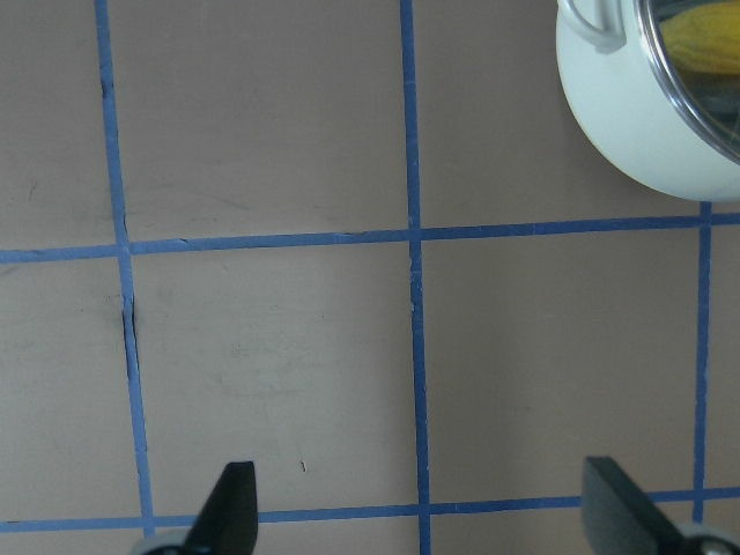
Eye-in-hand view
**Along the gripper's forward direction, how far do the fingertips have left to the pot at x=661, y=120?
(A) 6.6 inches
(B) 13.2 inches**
(A) 6.6 inches

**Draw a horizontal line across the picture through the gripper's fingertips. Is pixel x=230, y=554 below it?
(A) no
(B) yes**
(B) yes

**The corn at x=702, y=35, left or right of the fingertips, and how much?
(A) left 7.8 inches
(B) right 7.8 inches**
(B) right 7.8 inches

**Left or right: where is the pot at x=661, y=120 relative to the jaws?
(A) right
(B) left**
(A) right

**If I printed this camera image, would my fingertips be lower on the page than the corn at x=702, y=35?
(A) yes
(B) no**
(A) yes

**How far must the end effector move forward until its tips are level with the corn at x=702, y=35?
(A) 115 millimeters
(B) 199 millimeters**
(B) 199 millimeters

